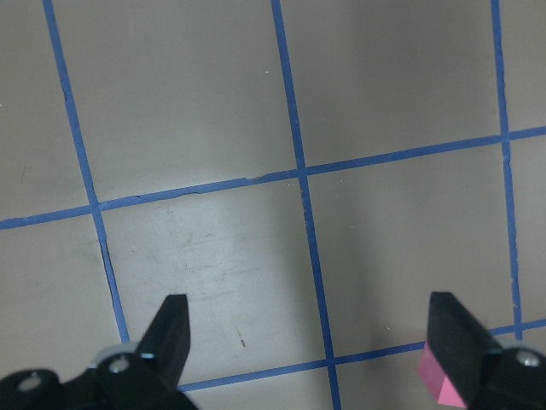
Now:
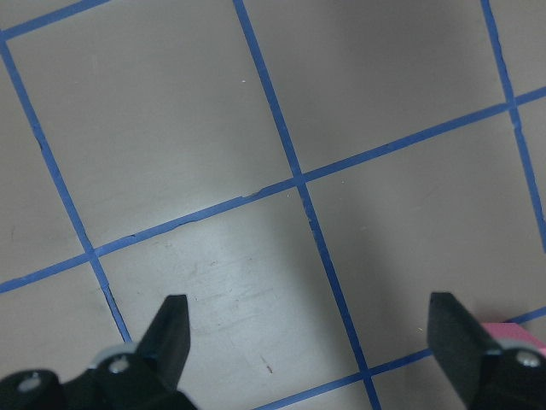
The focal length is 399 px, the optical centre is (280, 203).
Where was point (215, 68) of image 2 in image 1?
[243, 55]
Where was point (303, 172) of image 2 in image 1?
[306, 165]
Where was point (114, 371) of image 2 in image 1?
on the gripper
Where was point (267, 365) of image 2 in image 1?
[241, 338]
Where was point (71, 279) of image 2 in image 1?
[71, 228]
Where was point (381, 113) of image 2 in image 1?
[387, 124]
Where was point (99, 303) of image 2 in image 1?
[94, 255]
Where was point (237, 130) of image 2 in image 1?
[253, 115]
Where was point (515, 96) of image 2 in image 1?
[510, 131]
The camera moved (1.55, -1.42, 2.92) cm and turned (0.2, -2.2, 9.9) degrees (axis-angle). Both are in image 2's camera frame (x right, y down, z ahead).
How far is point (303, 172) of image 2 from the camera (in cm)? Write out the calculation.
Same point in image 1: (306, 165)
Lens distortion: small
Corrected for the turn = (306, 165) rotated by (-0.2, 2.2, -9.9) degrees = (315, 161)
Shift in x = 315 - 303 = 12 px
Pixels from centre = 315 - 280 = 35 px
Depth = (focal length * move right - pixels from centre * move ahead) / shift = (399 * 1.55 - 35 * 2.92) / 12 = (618.45 - 102.2) / 12 = 516.25 / 12 = 43.0 cm
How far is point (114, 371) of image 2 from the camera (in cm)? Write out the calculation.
Same point in image 1: it moves with the camera, so can't triangulate
Estimated depth ≈ 9.5 cm
